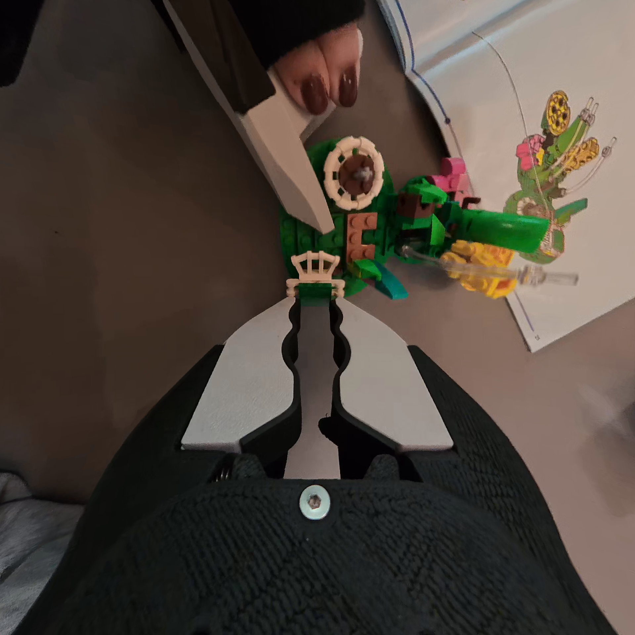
From the camera's point of view, is the spot at (500, 266) or the spot at (85, 23) farther away? Tell me briefly.
The spot at (85, 23), I'd say.
From the camera's point of view, is the spot at (2, 472) or the spot at (565, 124) farther away? Tell me briefly.
The spot at (2, 472), I'd say.
In this photo, does the spot at (21, 100) lie less than 7 cm from the point the shot was taken from? Return a boolean.
false
Tell me the distance from the viewpoint to the spot at (71, 37). Round it. Tell me briefly.
Somewhere near 15 cm.
Tell me the distance from the viewpoint to the spot at (58, 251). Round it. Tell me briefly.
About 16 cm from the camera.
